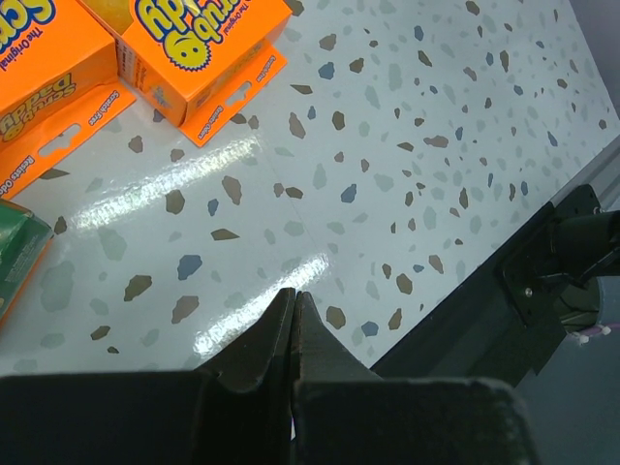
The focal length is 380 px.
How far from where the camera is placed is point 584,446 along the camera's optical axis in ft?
1.270

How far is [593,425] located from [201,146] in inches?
18.79

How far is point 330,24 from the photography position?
1.030 ft

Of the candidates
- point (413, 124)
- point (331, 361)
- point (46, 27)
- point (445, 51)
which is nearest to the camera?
point (331, 361)

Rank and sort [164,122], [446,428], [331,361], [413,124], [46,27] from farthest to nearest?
[413,124] → [164,122] → [46,27] → [331,361] → [446,428]

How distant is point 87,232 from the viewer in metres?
0.217

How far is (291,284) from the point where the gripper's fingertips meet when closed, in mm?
123

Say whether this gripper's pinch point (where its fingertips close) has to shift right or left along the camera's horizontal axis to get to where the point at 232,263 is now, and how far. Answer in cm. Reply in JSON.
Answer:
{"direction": "left", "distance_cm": 4.8}

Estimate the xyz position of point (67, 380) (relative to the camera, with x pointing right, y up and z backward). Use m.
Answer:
(-0.022, -0.013, -0.033)

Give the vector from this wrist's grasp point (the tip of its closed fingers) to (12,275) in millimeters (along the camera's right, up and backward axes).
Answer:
(-121, 7, -10)

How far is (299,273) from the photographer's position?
10.78 inches

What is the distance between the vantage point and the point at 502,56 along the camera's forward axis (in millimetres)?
416

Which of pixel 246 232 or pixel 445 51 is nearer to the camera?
pixel 246 232

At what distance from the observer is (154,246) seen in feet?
0.761

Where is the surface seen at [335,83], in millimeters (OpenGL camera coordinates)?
(16, 125, -309)

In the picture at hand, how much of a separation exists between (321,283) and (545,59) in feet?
1.352

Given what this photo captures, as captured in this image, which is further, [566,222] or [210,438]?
[566,222]

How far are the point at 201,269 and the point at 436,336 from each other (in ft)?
0.664

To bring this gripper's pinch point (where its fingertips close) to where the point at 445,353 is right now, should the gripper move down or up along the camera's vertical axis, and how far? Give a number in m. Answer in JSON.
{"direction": "down", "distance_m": 0.076}

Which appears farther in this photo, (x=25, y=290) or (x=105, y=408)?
(x=25, y=290)

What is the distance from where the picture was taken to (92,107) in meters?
0.223

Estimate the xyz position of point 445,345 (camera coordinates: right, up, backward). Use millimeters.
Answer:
(111, -94, -323)

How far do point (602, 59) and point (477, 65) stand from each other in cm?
26.6

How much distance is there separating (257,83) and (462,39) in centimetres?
24.4

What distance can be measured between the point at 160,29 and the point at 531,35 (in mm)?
438

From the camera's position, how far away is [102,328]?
0.702 ft

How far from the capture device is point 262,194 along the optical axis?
26.8cm
